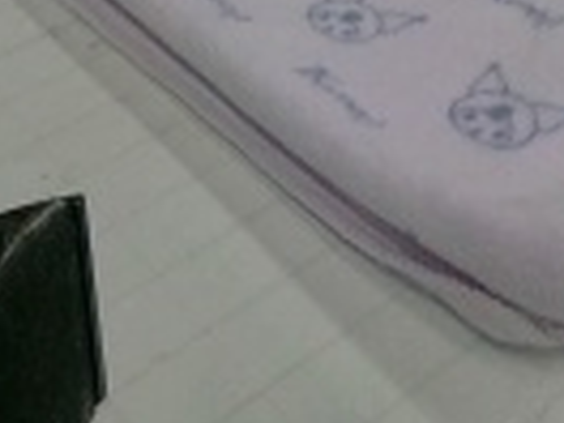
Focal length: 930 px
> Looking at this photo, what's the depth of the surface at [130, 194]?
Approximately 0.220 meters.
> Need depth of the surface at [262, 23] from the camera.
Approximately 0.246 meters.
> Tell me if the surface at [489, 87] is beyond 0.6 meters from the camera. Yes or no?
No.
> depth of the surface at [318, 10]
Approximately 0.255 meters.
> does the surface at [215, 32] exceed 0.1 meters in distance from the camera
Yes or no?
Yes.
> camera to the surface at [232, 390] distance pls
Approximately 0.180 meters.
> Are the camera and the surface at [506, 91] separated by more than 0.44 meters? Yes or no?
No.
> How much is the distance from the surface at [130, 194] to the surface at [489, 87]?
Approximately 0.092 meters.
